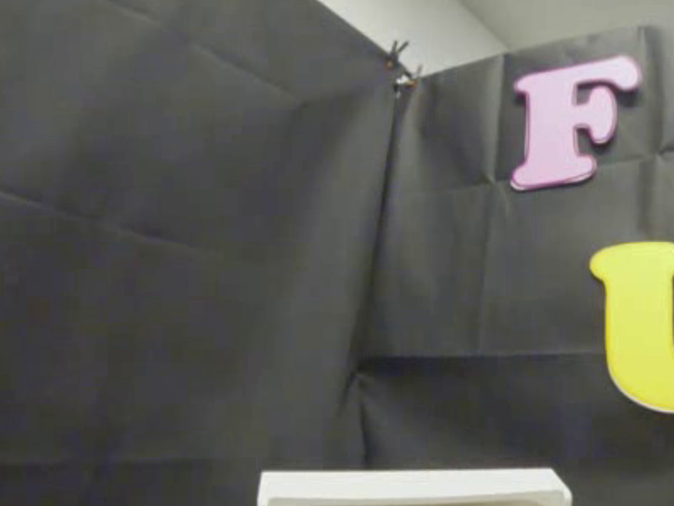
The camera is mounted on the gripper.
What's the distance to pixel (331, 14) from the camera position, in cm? Roughly 132.5 centimeters from the viewpoint.
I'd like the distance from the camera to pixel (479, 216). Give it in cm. Pixel (479, 216) sits about 108.7 centimeters away.
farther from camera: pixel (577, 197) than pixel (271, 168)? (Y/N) N
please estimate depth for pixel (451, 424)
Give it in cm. It's 93.4 centimeters away.
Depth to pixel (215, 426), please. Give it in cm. I'd estimate 90.4 centimeters.
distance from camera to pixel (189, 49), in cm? 100.5 centimeters, roughly.
